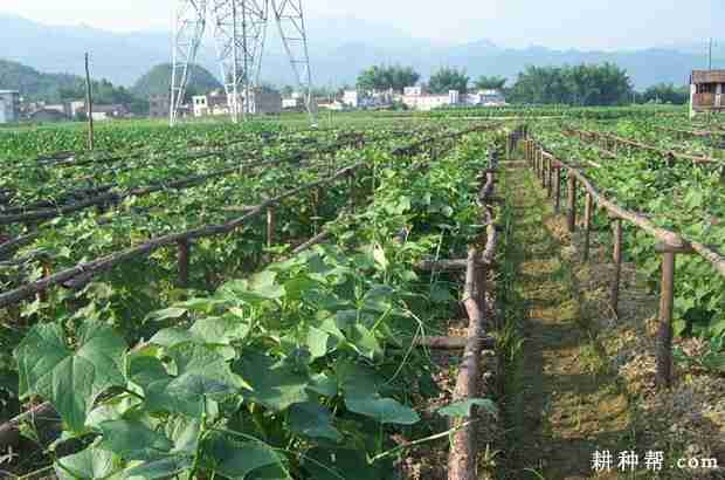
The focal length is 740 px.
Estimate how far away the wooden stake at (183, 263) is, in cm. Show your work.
Endpoints: (183, 239), (183, 287)
Actual span ≈ 34.5 cm
Apparent span = 287 - 239 = 48 px
Depth = focal length * actual span / apparent span = 740 * 34.5 / 48 = 531.9 cm
